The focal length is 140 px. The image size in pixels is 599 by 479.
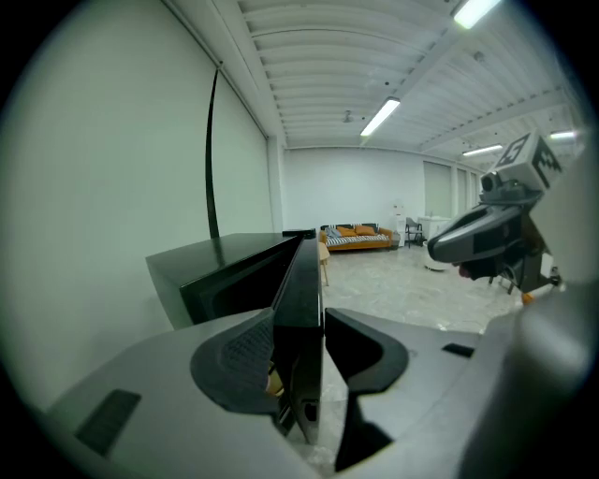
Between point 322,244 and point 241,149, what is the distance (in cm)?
203.3

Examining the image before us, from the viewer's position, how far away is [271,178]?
8.592ft

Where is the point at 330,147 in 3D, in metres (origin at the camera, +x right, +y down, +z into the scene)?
(0.861, -2.517, 3.393)

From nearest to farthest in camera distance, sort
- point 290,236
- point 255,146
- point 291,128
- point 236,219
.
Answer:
point 290,236
point 236,219
point 255,146
point 291,128

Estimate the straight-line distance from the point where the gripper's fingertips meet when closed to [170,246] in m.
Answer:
0.87

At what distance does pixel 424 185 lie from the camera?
3451 mm

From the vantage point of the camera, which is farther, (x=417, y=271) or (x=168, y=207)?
(x=417, y=271)

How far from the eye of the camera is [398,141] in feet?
10.02

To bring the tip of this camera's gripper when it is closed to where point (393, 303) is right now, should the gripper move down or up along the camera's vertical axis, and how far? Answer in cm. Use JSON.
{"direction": "down", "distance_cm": 74.5}

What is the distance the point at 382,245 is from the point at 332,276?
1.86 meters

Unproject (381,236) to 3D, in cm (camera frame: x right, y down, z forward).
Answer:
(209.7, -9.5, 331.4)

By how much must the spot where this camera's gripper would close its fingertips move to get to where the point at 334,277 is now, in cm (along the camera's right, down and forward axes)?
(59.8, 58.8, 222.3)

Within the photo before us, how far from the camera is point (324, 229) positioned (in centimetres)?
383.0

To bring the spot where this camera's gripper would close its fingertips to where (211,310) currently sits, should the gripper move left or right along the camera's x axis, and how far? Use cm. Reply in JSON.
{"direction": "left", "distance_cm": 14.2}

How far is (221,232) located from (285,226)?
2.10m

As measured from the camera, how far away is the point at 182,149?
64.2 centimetres

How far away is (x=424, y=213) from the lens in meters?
3.63

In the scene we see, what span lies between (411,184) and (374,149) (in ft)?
5.08

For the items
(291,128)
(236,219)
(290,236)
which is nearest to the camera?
(290,236)

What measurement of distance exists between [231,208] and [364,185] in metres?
3.58

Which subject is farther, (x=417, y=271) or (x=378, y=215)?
(x=378, y=215)

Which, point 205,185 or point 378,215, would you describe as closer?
point 205,185

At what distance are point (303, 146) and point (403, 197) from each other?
3.23m

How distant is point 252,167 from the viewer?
5.845 ft

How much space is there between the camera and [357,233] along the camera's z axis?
11.629 ft

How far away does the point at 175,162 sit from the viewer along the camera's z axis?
0.60m

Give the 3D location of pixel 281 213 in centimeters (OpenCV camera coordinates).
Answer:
(-35.4, -52.2, 277.1)
